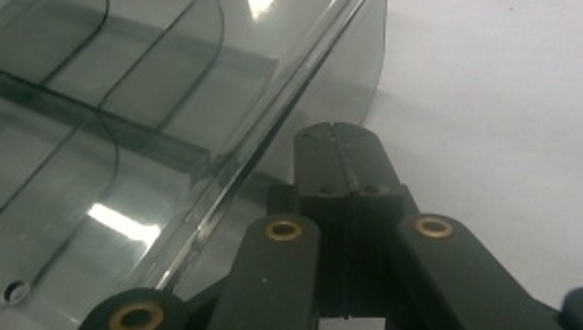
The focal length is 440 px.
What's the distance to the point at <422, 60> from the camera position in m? 0.155
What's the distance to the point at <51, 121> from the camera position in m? 0.156
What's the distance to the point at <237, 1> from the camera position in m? 0.168
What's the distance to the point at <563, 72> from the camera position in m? 0.143
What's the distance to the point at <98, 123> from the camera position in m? 0.152
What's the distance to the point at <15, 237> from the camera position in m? 0.122
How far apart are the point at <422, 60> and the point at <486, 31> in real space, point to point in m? 0.027
